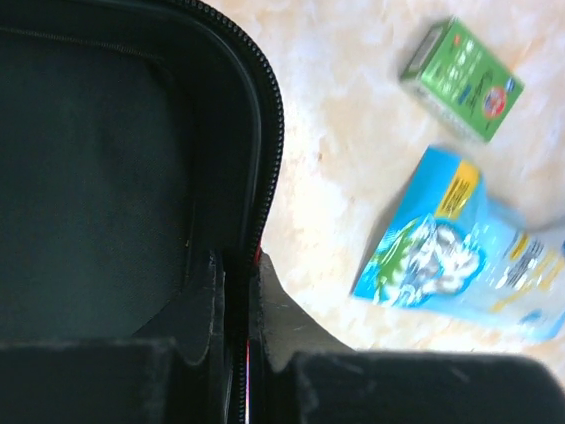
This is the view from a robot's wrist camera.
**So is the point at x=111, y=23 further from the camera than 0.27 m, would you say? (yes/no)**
no

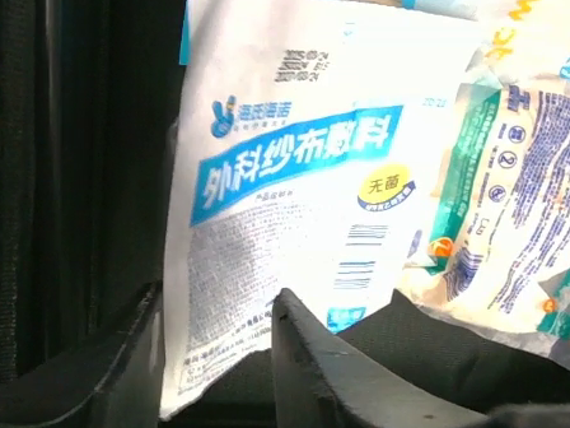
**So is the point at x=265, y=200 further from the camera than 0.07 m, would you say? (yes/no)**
yes

